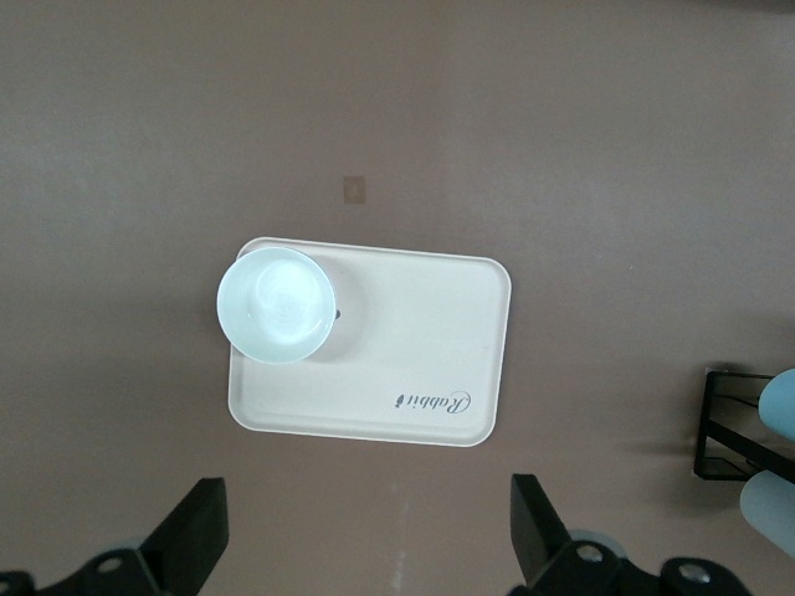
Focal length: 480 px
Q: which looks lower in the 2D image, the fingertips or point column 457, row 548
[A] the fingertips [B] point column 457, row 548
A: B
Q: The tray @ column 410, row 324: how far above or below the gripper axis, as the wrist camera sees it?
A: Up by 0.004 metres.
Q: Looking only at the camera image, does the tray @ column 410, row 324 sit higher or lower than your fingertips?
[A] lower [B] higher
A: B
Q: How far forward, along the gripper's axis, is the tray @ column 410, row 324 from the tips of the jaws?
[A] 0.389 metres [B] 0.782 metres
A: A
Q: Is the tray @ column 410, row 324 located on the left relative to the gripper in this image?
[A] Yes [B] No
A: B
